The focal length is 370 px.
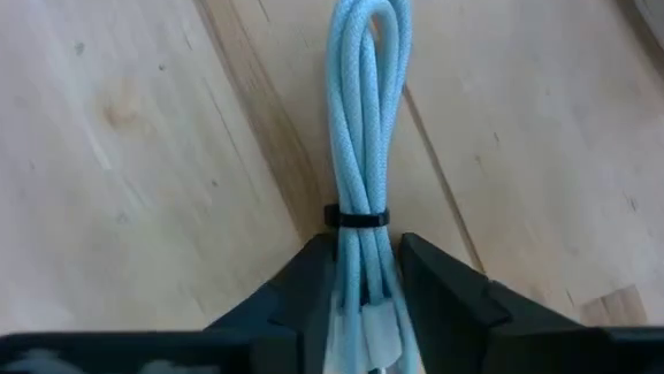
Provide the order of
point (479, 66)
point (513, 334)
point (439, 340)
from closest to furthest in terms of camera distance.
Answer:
point (513, 334) → point (439, 340) → point (479, 66)

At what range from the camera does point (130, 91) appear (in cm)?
10.3

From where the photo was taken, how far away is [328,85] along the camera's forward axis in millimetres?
90

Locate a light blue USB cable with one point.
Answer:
(367, 100)

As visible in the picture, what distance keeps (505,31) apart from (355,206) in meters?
0.064

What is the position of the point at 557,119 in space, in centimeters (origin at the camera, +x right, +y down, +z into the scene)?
(6.4, -1.9, 10.4)

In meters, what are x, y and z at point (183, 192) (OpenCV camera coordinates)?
(-0.042, 0.002, 0.106)

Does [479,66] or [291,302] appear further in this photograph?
[479,66]

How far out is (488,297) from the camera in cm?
7.0

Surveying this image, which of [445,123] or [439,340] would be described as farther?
[445,123]

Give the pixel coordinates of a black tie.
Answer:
(356, 219)

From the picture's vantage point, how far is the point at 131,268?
4.24 inches

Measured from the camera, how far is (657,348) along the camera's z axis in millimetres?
35

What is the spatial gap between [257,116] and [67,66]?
0.053 metres

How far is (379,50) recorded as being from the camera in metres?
0.093

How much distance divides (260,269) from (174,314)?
0.094 ft

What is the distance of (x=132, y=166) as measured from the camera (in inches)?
4.14

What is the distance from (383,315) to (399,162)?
0.136ft

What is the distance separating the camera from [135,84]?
0.338 ft
